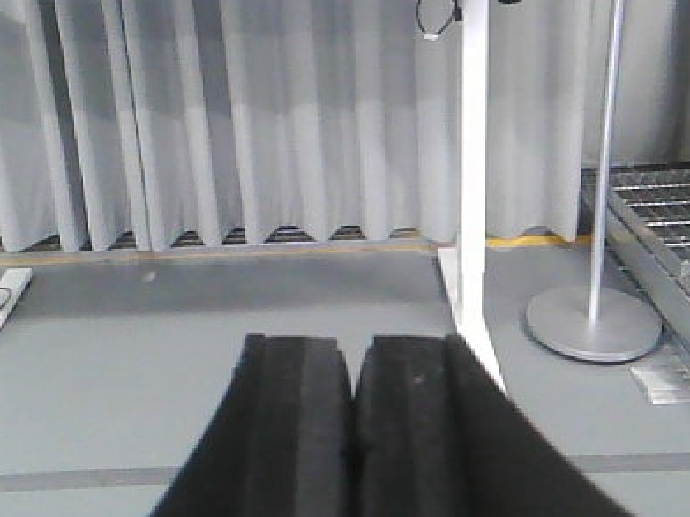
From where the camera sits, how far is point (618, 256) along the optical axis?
7.053ft

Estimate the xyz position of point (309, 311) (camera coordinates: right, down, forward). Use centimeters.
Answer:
(-8.0, 11.9, 201.0)

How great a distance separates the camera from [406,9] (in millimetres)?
2005

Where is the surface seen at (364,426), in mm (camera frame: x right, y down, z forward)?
(2, 19, 101)

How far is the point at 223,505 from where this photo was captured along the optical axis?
0.087 metres

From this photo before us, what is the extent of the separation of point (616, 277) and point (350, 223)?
0.676 meters

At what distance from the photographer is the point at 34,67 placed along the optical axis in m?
2.033

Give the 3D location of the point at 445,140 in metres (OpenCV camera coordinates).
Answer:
(0.249, -0.292, 2.139)

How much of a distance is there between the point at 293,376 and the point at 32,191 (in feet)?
7.402

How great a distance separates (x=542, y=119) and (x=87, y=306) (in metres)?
1.179

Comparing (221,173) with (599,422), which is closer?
(599,422)

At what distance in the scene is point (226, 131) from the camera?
2.135m

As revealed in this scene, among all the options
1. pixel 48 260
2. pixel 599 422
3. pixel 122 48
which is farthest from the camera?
pixel 48 260

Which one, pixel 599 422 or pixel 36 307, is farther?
pixel 36 307

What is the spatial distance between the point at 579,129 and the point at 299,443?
2.110m

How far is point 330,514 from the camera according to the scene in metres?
0.087

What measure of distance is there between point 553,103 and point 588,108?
12.9cm

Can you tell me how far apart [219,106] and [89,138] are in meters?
0.322

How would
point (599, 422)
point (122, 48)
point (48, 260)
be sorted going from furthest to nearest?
point (48, 260) > point (122, 48) > point (599, 422)

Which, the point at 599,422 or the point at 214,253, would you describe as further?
the point at 214,253

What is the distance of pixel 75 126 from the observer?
2089 mm

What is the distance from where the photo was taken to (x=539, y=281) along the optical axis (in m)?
2.092

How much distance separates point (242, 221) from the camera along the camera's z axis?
225.9cm
